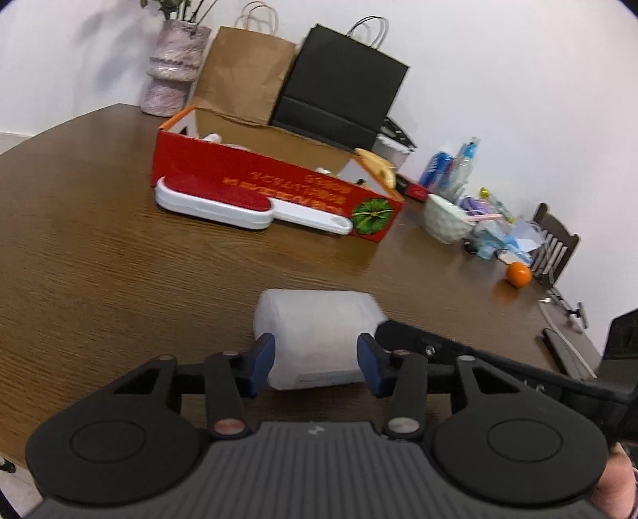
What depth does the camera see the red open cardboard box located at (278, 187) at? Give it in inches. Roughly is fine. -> About 14 inches.
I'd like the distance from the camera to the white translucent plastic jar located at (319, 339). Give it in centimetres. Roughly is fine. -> It's 17 centimetres away.
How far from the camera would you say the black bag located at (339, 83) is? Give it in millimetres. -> Its depth is about 601 millimetres.
